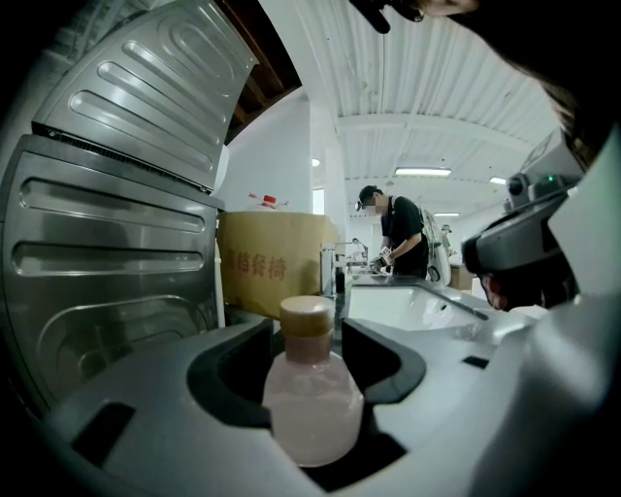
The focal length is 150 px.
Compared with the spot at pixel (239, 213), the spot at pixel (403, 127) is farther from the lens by 2.7 feet.
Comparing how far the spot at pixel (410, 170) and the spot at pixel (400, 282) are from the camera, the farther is the spot at pixel (410, 170).
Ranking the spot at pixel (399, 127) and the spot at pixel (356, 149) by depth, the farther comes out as the spot at pixel (356, 149).
